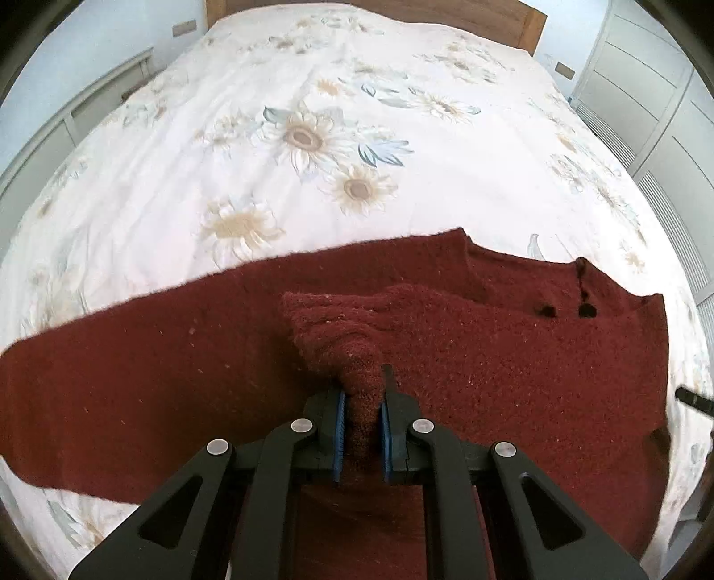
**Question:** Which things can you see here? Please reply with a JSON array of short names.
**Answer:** ["dark red garment", "white floral bed cover", "wooden headboard", "black gripper", "wall sockets", "white panelled doors"]

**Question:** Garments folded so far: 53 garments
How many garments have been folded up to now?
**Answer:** 53 garments

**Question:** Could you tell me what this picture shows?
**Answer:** A black two-fingered gripper is pinching a dark red garment spread out on a bed with a white floral cover.

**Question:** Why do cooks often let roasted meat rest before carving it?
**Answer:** Resting helps the meat keep more of its juices when it is cut.

**Question:** The white duvet near (312,133) and the dark red knitted sweater near (512,365): which one is nearer to the camera? Answer in a sentence.
**Answer:** Weighing the white duvet near (312,133) against the dark red knitted sweater near (512,365) for camera distance, the nearer is the dark red knitted sweater.

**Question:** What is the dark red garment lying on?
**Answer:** The floral bed cover

